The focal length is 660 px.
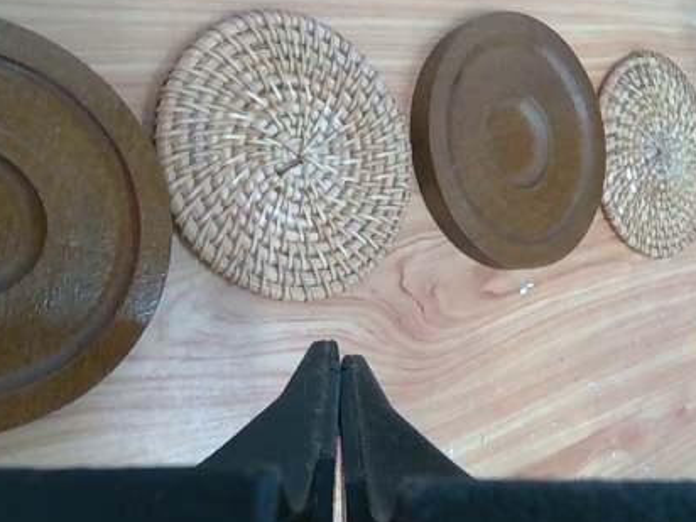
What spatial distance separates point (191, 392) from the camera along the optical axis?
0.209 m

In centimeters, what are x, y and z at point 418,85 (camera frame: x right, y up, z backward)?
(2.8, 6.9, -26.3)

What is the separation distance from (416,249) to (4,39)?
0.157 meters

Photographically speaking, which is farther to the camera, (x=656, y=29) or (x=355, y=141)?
(x=656, y=29)

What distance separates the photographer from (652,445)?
347 millimetres

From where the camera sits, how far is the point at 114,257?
188 millimetres

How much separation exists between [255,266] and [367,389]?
11.0 centimetres

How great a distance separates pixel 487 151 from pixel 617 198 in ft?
0.310

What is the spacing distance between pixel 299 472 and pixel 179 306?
5.47 inches

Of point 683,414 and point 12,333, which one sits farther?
point 683,414

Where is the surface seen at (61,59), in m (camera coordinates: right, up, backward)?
(-0.079, 0.055, -0.181)

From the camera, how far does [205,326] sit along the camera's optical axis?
0.213 meters

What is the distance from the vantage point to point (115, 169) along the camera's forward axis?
0.189 metres

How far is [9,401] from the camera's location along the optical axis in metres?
0.170

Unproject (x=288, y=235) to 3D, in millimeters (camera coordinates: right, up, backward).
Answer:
(-20, 8, -225)

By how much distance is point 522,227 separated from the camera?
0.283 meters

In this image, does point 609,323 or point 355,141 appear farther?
point 609,323

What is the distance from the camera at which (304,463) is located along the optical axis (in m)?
0.081

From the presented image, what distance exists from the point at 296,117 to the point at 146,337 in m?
0.089

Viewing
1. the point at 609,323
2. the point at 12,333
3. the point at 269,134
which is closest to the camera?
the point at 12,333

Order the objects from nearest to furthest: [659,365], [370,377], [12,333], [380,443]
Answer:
[380,443]
[370,377]
[12,333]
[659,365]

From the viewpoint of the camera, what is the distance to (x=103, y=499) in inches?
1.28

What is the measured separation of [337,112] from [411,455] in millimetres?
171
